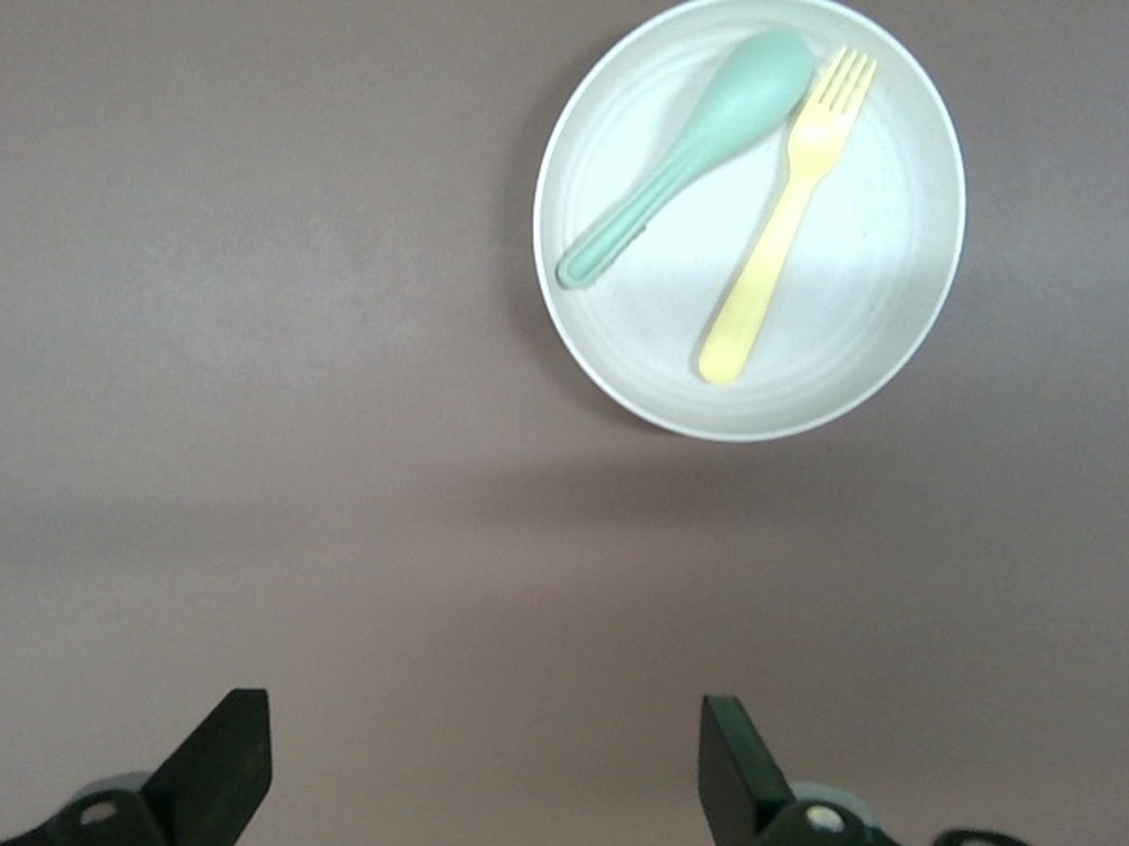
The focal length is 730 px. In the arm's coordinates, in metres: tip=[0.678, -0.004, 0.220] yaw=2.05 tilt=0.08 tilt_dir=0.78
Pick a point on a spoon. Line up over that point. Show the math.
Spoon: at (762, 80)
Going straight down, the gripper lands at: (502, 510)
Gap right in the image ≈ 0.122 m
Gap up in the image ≈ 0.202 m
Image right, in the arm's axes = (cos(yaw), sin(yaw)) = (cos(2.05), sin(2.05)) = (-0.461, 0.887)
Image up, in the arm's axes = (-sin(yaw), cos(yaw)) = (-0.887, -0.461)
Move = gap right · image right + gap up · image up = 0.122 · (-0.461, 0.887) + 0.202 · (-0.887, -0.461) = (-0.235, 0.015) m
New position = tip + move = (0.678, -0.004) + (-0.235, 0.015) = (0.443, 0.011) m
Distance to move = √((-0.235)² + 0.015²) = 0.235 m
Lined up to begin with (within 0.02 m)? 0.235 ≥ 0.02, so no
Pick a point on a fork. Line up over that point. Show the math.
Fork: at (820, 130)
Going straight down, the gripper lands at: (502, 510)
Gap right in the image ≈ 0.155 m
Gap up in the image ≈ 0.184 m
Image right, in the arm's axes = (cos(yaw), sin(yaw)) = (cos(2.05), sin(2.05)) = (-0.461, 0.887)
Image up, in the arm's axes = (-sin(yaw), cos(yaw)) = (-0.887, -0.461)
Move = gap right · image right + gap up · image up = 0.155 · (-0.461, 0.887) + 0.184 · (-0.887, -0.461) = (-0.235, 0.053) m
New position = tip + move = (0.678, -0.004) + (-0.235, 0.053) = (0.443, 0.049) m
Distance to move = √((-0.235)² + 0.053²) = 0.241 m
Lined up to begin with (within 0.02 m)? 0.241 ≥ 0.02, so no
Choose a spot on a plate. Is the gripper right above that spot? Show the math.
Plate: at (871, 264)
Going straight down, the gripper lands at: (502, 510)
Gap right in the image ≈ 0.188 m
Gap up in the image ≈ 0.122 m
Image right, in the arm's axes = (cos(yaw), sin(yaw)) = (cos(2.05), sin(2.05)) = (-0.461, 0.887)
Image up, in the arm's axes = (-sin(yaw), cos(yaw)) = (-0.887, -0.461)
Move = gap right · image right + gap up · image up = 0.188 · (-0.461, 0.887) + 0.122 · (-0.887, -0.461) = (-0.195, 0.111) m
New position = tip + move = (0.678, -0.004) + (-0.195, 0.111) = (0.483, 0.107) m
Distance to move = √((-0.195)² + 0.111²) = 0.224 m
Lined up (within 0.02 m)? 0.224 ≥ 0.02, so no
